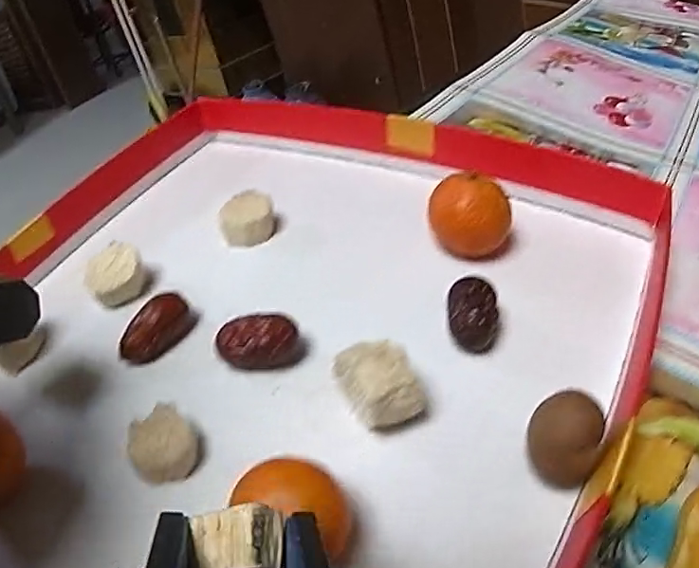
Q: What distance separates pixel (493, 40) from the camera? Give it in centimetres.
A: 140.2 cm
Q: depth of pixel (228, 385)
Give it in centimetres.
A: 19.3 cm
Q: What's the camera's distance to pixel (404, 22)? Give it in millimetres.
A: 1404 mm
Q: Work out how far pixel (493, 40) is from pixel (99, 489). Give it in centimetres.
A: 149.8 cm
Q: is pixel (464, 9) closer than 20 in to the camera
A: no
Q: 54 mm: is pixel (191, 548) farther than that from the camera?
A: yes
